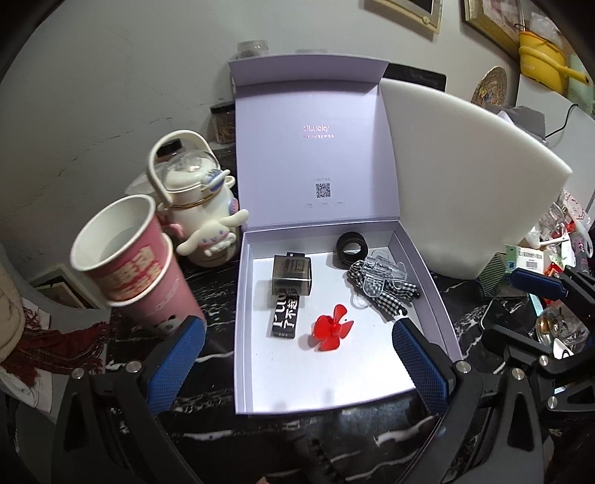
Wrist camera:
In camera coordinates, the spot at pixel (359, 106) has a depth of two hundred eighty millimetres.
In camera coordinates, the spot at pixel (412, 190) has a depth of two hundred eighty-five millimetres.
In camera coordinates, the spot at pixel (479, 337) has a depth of two hundred thirty millimetres.
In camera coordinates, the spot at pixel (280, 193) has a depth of two hundred ninety-four millimetres.
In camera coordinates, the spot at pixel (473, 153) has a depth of one hundred ninety-four millimetres.
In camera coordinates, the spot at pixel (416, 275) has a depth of two hundred sixty-eight millimetres.
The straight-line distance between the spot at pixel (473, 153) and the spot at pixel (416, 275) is one hundred seventy-six millimetres.
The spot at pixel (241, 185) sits two hundred ninety-one millimetres from the camera.
